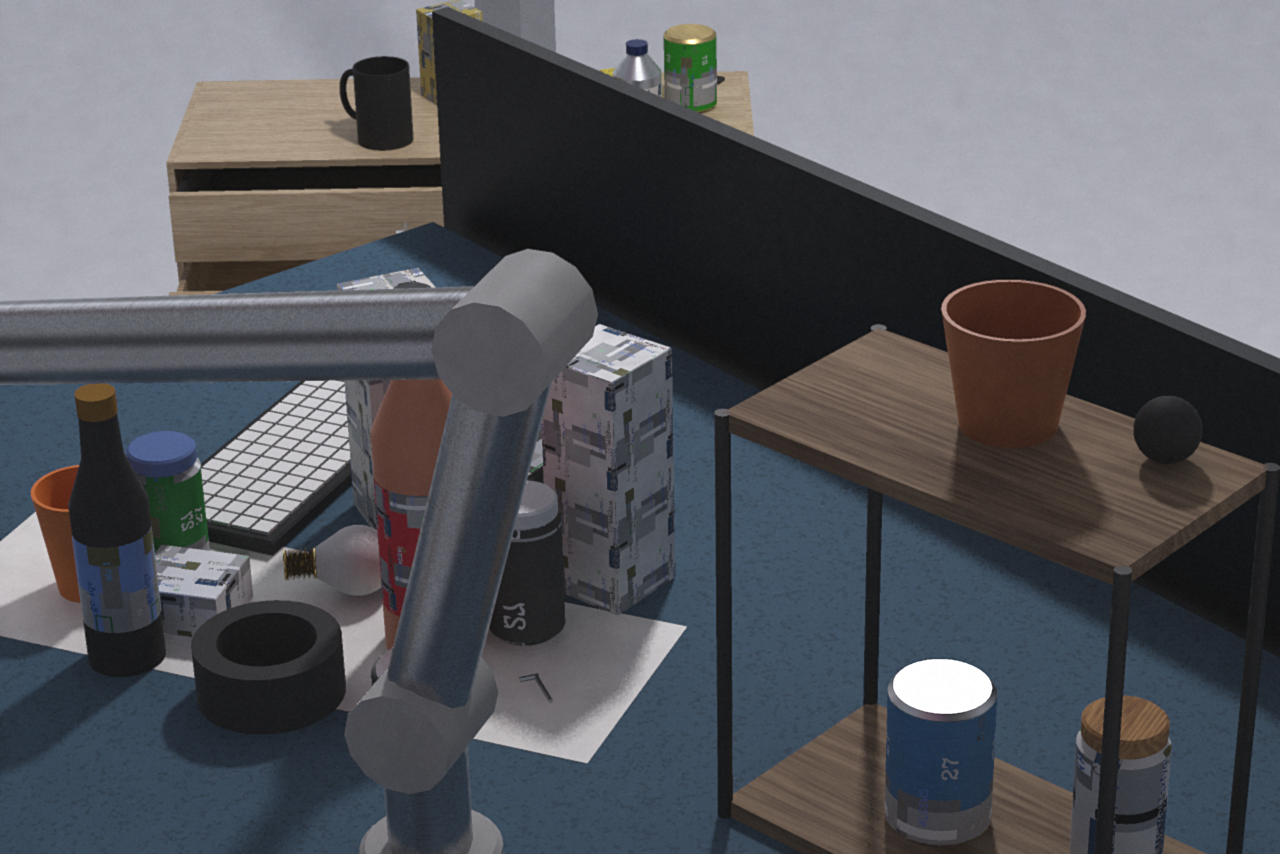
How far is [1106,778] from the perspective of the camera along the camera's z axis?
173.1 cm

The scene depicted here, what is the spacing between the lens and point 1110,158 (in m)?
5.27

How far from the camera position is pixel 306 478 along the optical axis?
242.2 cm

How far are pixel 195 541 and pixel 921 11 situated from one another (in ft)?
12.95

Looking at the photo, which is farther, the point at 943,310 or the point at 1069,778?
the point at 1069,778

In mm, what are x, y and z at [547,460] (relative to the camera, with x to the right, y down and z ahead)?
(-73, 26, 2224)

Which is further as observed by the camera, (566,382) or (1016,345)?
(566,382)

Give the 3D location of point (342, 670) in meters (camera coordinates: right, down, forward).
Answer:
(-0.225, 0.184, 2.138)

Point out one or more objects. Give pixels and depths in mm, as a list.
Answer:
- bulb (341, 561): 2245 mm

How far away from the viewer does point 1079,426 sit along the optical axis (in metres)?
1.83

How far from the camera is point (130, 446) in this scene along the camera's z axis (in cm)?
228.3

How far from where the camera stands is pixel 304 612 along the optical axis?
85.22 inches

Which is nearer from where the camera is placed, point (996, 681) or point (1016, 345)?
point (1016, 345)

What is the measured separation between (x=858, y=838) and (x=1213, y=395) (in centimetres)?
47.4

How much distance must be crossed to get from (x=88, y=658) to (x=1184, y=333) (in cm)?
88.2

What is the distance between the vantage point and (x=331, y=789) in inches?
80.35

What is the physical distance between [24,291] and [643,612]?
2.83m

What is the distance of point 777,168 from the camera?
2.50 m
